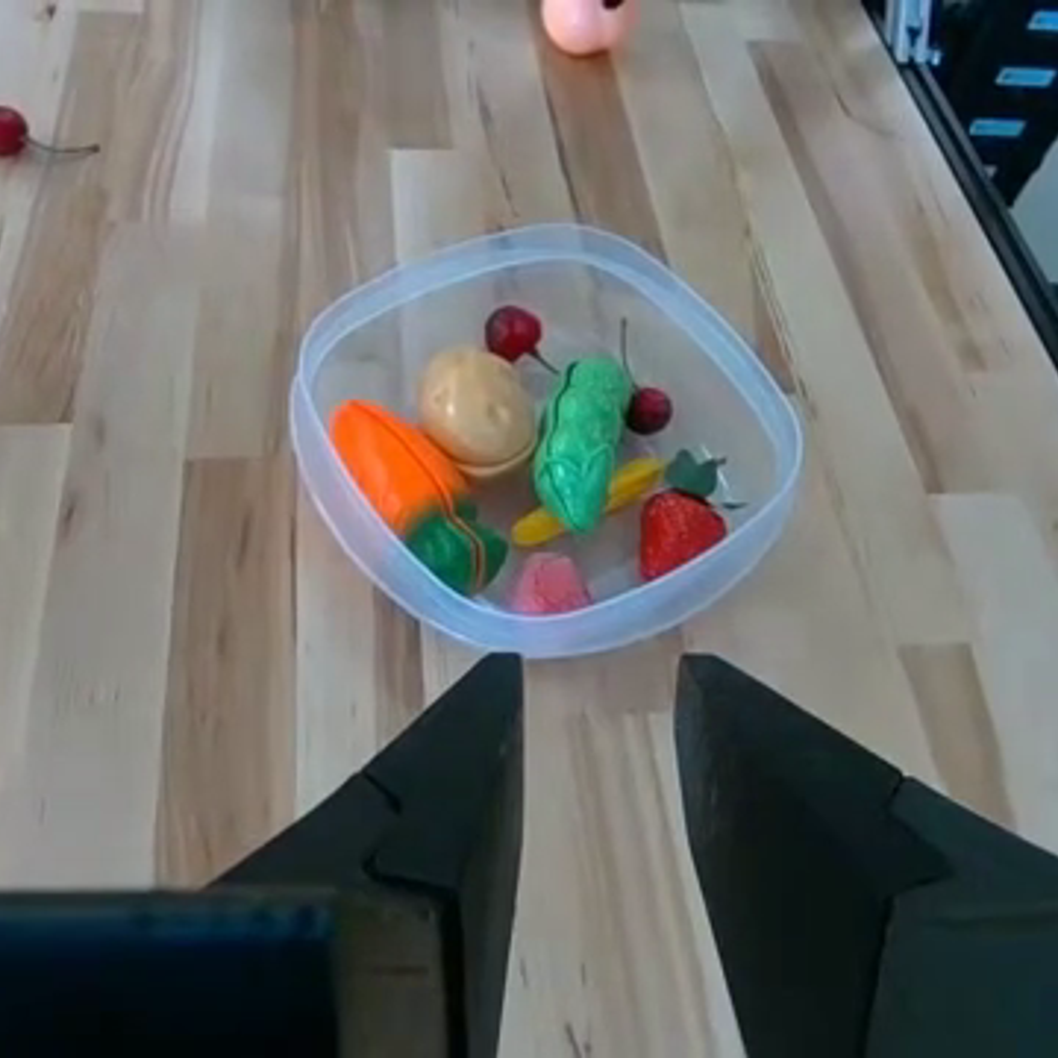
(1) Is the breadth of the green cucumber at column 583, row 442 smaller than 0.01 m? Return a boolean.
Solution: False
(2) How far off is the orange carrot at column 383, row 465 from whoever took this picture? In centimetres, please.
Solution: Its depth is about 33.5 cm.
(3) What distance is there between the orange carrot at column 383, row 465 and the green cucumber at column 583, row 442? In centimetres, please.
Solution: It comes to 7.3 cm.
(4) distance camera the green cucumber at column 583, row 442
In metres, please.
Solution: That's 0.350 m.
